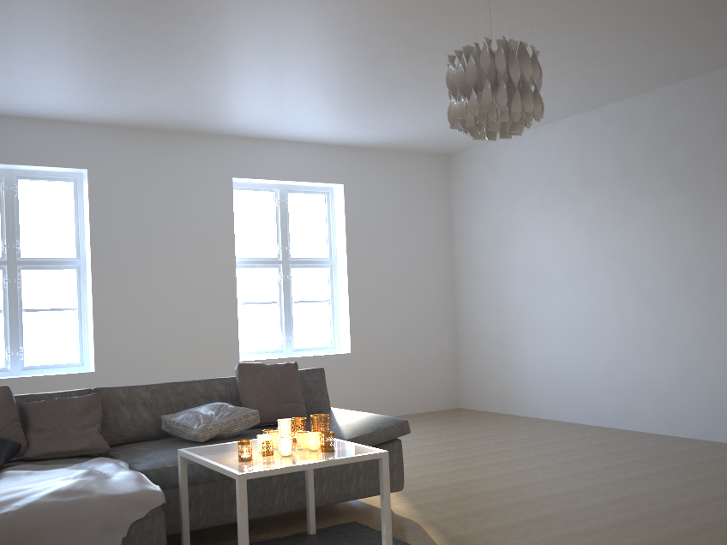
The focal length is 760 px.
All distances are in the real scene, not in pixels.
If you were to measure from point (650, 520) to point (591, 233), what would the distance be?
3.48m

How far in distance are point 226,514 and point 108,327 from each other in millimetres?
3247

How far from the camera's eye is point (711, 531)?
3.54m

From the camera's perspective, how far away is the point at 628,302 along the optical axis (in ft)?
21.2

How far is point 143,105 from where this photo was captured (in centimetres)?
599

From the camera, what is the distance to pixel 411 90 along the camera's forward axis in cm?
592

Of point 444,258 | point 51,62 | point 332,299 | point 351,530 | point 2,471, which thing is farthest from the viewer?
point 444,258

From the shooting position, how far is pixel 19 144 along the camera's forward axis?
6138mm

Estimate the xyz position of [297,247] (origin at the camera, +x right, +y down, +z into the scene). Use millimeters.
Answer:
(-665, -255, 7697)

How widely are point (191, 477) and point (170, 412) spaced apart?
2.75ft

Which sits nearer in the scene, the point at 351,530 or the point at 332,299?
the point at 351,530

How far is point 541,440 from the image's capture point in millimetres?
6096

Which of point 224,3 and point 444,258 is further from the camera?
point 444,258

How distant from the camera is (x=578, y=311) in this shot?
22.7ft

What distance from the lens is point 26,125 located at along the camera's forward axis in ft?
20.3

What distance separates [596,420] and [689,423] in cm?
93

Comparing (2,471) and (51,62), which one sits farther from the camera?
(51,62)

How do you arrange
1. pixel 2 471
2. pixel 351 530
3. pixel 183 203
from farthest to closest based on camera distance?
1. pixel 183 203
2. pixel 351 530
3. pixel 2 471

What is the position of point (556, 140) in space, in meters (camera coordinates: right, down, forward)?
(1.79, -1.22, 7.14)

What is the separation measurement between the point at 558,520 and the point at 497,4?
282 centimetres

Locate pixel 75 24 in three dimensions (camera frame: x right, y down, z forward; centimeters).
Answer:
(-163, -140, 432)

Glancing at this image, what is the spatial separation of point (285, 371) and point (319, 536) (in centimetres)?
119

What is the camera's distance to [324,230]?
7.88 metres
